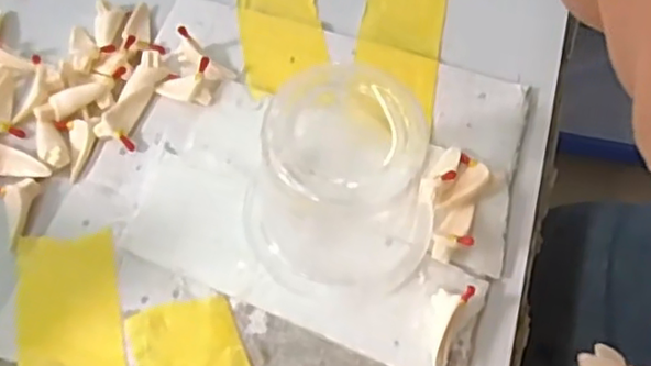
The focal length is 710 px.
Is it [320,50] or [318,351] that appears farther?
[320,50]

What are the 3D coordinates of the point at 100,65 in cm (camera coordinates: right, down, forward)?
(-5.3, -2.8, 16.8)

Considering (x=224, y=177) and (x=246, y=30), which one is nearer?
(x=224, y=177)

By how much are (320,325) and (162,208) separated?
4.1cm

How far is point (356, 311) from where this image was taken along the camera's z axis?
0.460 feet

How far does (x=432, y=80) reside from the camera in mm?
167

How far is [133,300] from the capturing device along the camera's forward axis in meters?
0.143

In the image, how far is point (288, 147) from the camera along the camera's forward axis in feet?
0.382

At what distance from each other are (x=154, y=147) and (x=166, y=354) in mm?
46

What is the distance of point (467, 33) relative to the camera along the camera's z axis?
0.175 meters

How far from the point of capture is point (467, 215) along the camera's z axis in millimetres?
148

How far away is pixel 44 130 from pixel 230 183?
0.151ft

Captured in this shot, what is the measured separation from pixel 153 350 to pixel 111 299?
0.014 metres

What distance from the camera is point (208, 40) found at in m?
0.172

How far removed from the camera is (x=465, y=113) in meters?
0.162

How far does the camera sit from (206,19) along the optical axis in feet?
0.576

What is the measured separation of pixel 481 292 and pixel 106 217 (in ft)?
0.259

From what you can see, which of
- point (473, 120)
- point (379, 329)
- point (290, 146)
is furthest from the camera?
point (473, 120)

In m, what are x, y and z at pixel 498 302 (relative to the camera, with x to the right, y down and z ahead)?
(0.035, 0.024, 0.146)

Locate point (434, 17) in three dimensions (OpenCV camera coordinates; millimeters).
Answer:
(27, -41, 176)

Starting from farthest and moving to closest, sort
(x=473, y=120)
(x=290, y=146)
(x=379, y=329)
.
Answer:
(x=473, y=120) → (x=379, y=329) → (x=290, y=146)

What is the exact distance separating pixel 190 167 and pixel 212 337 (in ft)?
0.122

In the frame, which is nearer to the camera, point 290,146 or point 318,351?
point 290,146
